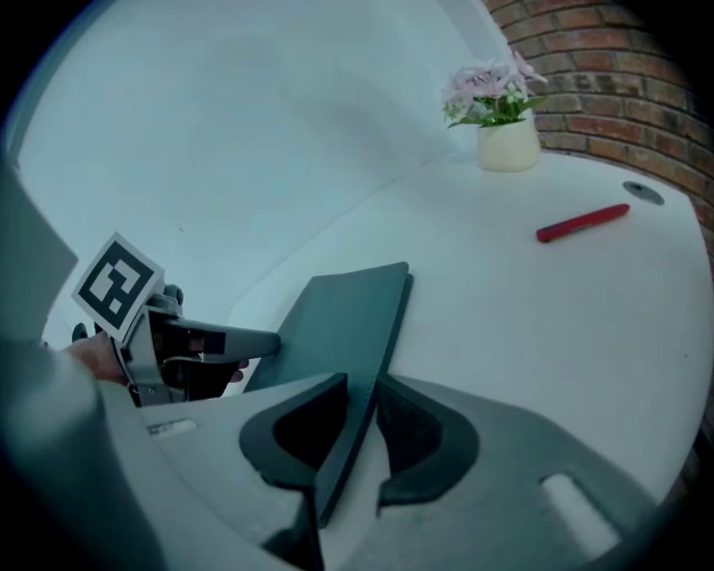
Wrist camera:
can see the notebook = true
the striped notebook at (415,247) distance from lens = striped notebook not found
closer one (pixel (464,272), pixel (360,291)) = pixel (464,272)
